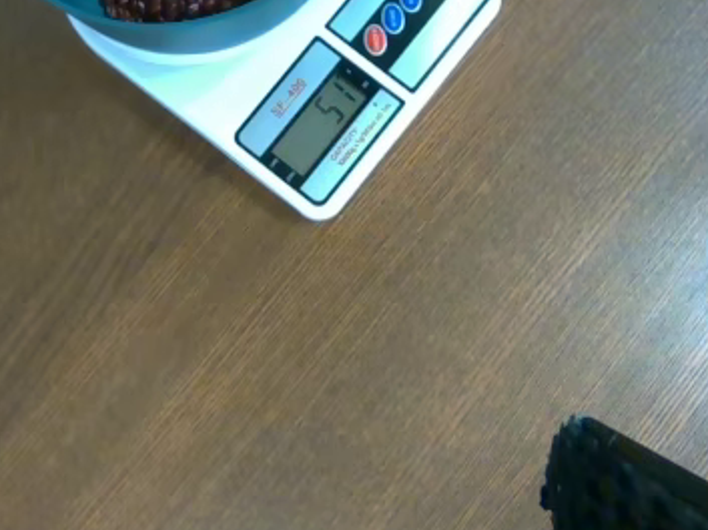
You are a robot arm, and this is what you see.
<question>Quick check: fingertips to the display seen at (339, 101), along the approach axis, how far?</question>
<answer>243 mm.</answer>
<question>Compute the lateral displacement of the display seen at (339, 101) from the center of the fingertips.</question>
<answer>40 mm right.</answer>
